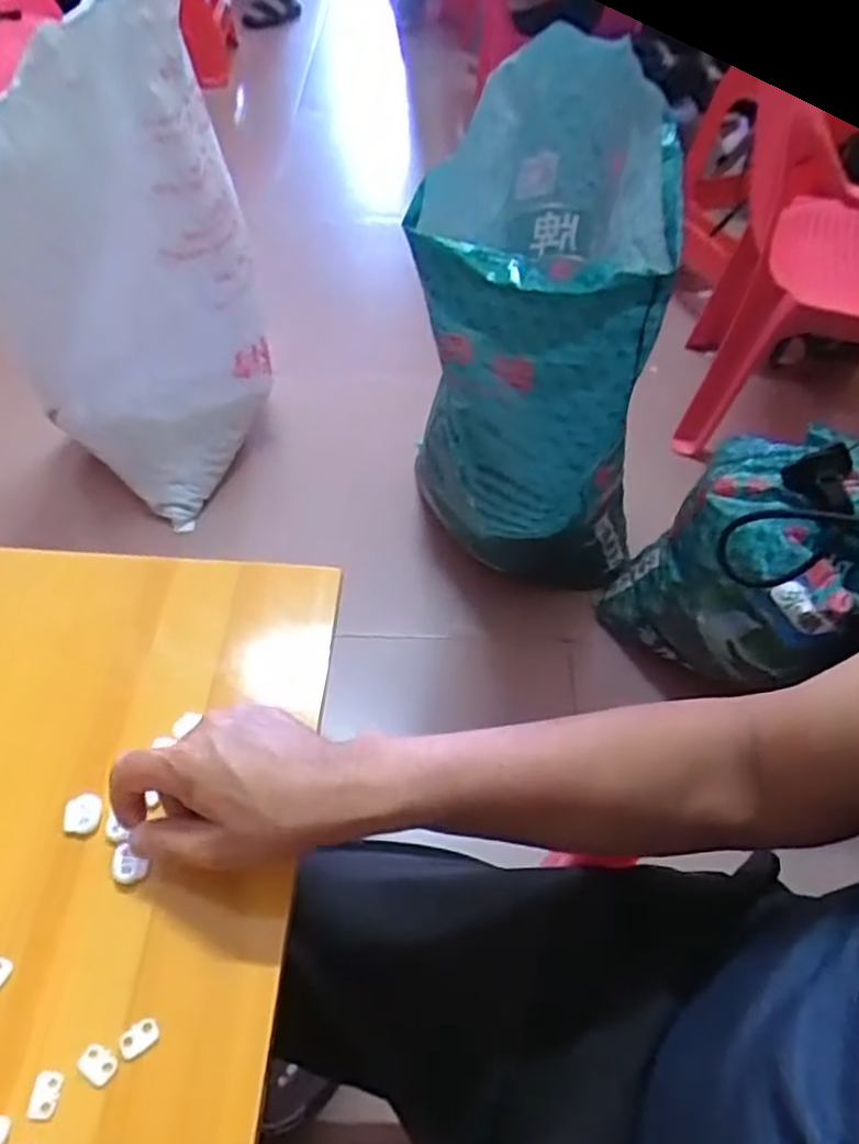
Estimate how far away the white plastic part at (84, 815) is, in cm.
46.2
